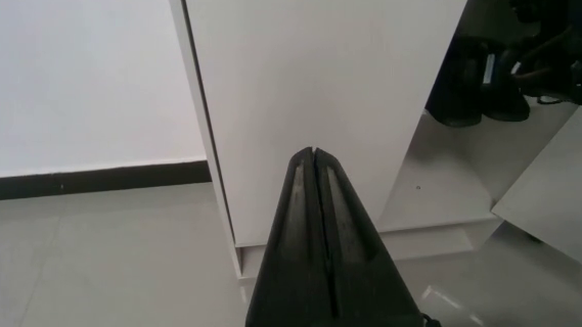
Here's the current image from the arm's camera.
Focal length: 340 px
Question: Give the depth of the cabinet at (436, 180) relative to the camera.
Answer: about 59.4 cm

Question: Does the surface at (417, 18) sit beyond the 40 cm mark from the camera? Write 1 for yes and 0 for no.
Answer: 0

Question: Which object, the surface at (91, 176) or the surface at (333, 90), has more distance to the camera?
Answer: the surface at (91, 176)

Question: Range to the surface at (466, 242)?
Answer: about 66.0 cm

Question: Is the surface at (9, 194) less than 99 cm out from the lens? Write 1 for yes and 0 for no.
Answer: 1

